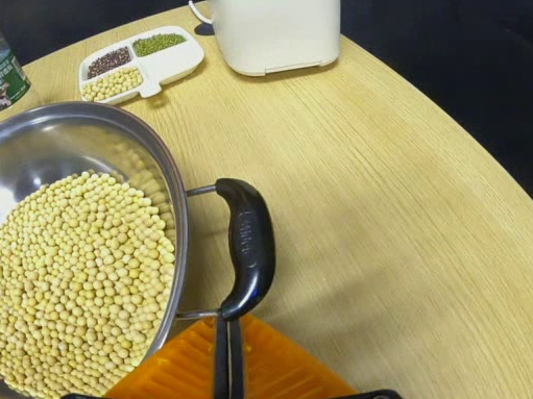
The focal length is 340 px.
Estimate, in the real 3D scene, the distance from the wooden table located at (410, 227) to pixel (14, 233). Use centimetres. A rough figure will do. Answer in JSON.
{"result_cm": 30}
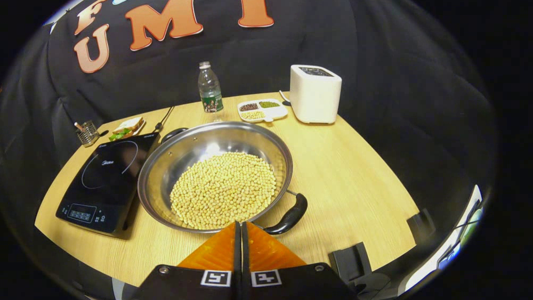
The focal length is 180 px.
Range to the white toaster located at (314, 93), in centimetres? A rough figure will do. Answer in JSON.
{"result_cm": 42}
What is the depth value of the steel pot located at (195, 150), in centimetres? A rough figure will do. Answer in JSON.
{"result_cm": 34}
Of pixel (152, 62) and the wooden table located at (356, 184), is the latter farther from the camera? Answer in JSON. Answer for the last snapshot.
{"result": false}
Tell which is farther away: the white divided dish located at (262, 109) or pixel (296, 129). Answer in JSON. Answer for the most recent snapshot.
{"result": "white divided dish located at (262, 109)"}
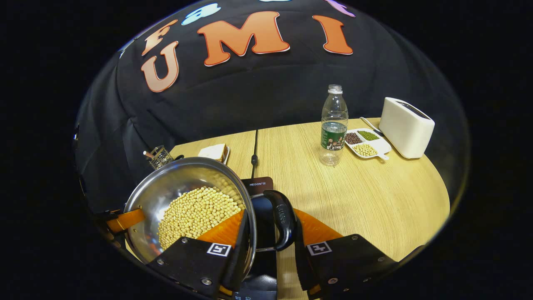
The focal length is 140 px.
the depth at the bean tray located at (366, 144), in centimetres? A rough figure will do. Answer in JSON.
{"result_cm": 34}
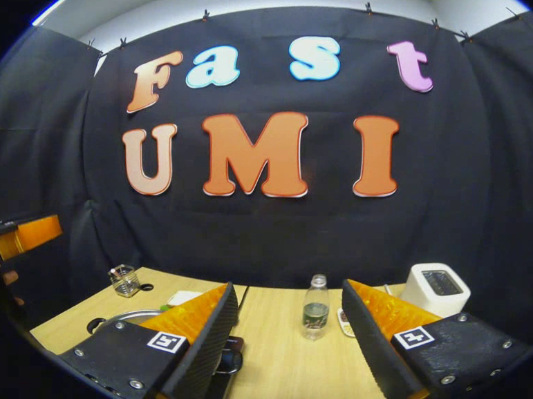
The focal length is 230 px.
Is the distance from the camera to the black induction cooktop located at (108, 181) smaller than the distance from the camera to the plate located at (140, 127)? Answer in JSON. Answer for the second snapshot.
{"result": true}
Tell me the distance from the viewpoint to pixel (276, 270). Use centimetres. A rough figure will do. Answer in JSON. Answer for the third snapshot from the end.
{"result_cm": 7}
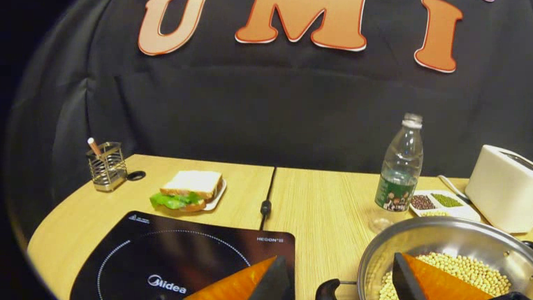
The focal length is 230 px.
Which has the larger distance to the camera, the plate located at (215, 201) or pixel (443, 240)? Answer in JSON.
{"result": "plate located at (215, 201)"}
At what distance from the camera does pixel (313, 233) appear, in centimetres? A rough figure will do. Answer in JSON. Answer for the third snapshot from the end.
{"result_cm": 8}
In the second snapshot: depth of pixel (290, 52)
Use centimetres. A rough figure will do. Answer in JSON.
{"result_cm": 67}
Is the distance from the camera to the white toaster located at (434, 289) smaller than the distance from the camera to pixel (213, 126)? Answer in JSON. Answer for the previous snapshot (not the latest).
{"result": true}
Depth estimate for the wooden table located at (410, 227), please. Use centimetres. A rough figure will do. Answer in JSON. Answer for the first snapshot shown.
{"result_cm": 22}
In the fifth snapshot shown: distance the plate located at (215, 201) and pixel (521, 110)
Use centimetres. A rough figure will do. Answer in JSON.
{"result_cm": 103}
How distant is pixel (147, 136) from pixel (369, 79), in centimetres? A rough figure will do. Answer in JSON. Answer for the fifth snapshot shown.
{"result_cm": 75}
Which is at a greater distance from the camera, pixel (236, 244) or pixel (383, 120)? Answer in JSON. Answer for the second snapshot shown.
{"result": "pixel (383, 120)"}
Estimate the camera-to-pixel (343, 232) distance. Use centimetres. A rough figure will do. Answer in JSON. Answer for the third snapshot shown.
{"result_cm": 18}
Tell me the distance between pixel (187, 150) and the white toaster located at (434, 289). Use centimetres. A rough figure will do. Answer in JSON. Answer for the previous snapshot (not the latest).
{"result_cm": 89}
